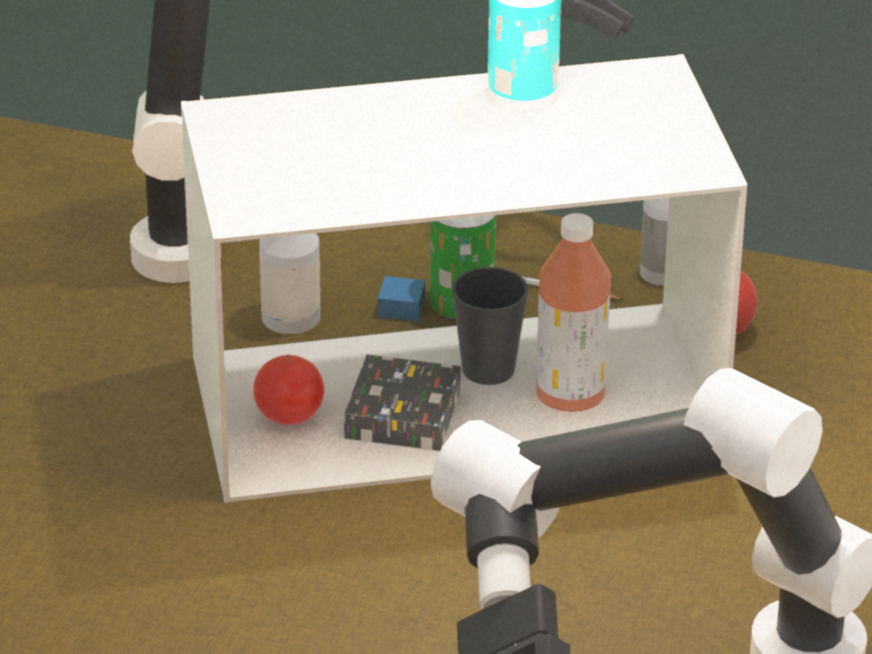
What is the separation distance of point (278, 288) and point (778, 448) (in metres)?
0.811

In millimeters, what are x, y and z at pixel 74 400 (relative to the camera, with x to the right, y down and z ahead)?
(-356, 73, 3109)

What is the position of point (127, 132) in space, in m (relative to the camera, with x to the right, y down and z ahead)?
(-0.460, -0.290, 4.702)

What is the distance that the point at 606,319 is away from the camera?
10.010 feet

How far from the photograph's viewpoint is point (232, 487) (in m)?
2.992

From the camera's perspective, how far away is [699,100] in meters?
3.000

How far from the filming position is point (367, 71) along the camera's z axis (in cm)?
484.7

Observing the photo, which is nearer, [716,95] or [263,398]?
[263,398]

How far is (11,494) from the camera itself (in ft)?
9.808

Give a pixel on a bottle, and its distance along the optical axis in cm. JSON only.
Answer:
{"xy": [290, 283], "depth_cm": 316.5}

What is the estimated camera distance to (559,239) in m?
3.343

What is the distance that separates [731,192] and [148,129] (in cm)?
61.8

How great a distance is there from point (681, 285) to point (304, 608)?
21.79 inches

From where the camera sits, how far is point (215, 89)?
4.801 meters

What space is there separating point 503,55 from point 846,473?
1.707ft

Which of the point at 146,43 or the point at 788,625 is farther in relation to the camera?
the point at 146,43

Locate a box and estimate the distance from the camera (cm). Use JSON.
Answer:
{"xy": [402, 402], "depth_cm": 305.0}

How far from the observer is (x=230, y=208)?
2.845 m

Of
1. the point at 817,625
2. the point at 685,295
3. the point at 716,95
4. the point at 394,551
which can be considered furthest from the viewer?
the point at 716,95
